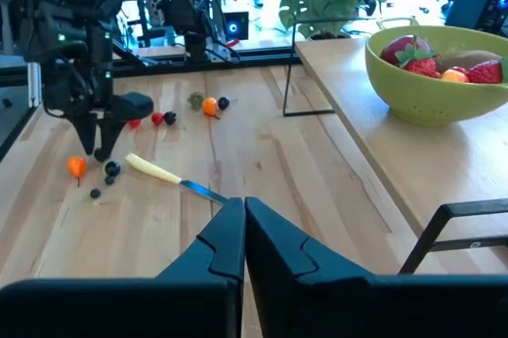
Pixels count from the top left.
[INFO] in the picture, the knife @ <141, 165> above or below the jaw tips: above
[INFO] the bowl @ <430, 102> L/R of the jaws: right
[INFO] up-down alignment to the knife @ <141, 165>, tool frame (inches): 5.2 down
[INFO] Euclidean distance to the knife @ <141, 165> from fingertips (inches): 16.8
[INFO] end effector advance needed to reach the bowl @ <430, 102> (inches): 7.5
